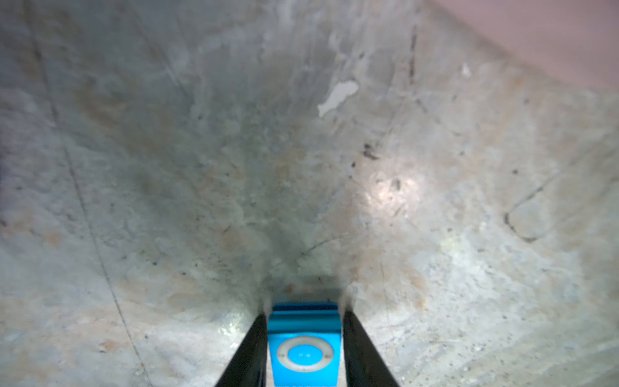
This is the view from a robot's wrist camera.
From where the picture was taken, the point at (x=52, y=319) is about 9.5 centimeters away.
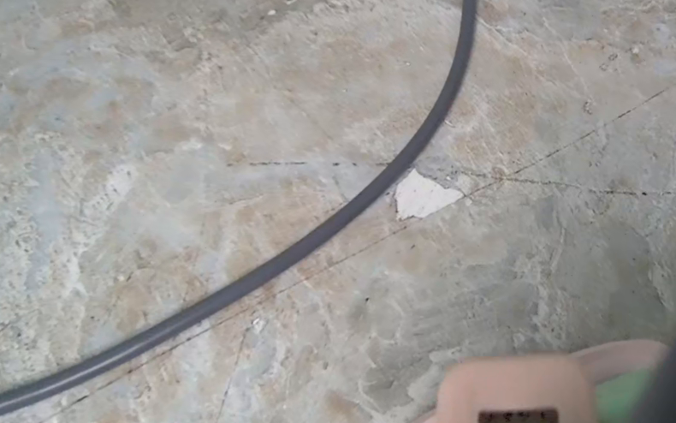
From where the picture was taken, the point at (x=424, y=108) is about 20.3 centimeters away.
